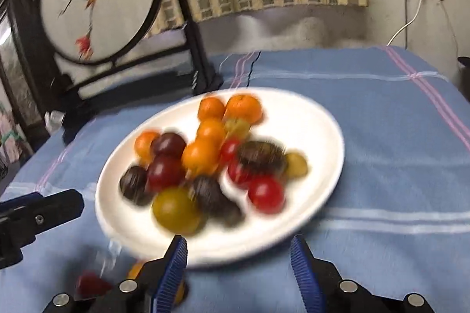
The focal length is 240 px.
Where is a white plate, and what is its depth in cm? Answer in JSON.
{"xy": [293, 121], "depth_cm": 27.3}
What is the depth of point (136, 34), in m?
0.335
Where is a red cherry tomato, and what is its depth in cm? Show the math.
Pixel: (265, 193)
Edge pixels: (247, 194), (284, 194)
Size in the image = 284 − 247 = 37 px
True size ≈ 2.8 cm
Depth = focal length × true size / size in the image = 240 × 2.8 / 37 = 18.2 cm
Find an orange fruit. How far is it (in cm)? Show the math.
Pixel: (245, 107)
Edge pixels: (227, 103), (262, 112)
Size in the image = √((262 − 227)² + (112 − 103)²) = 36 px
True size ≈ 4.5 cm
Depth = focal length × true size / size in the image = 240 × 4.5 / 36 = 30.0 cm
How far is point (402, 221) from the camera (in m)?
0.163
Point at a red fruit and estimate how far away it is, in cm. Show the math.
Pixel: (226, 159)
Edge pixels: (222, 163), (234, 137)
Size in the image = √((234 − 222)² + (163 − 137)²) = 29 px
True size ≈ 2.9 cm
Depth = focal length × true size / size in the image = 240 × 2.9 / 29 = 24.0 cm
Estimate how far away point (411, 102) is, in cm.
27.5
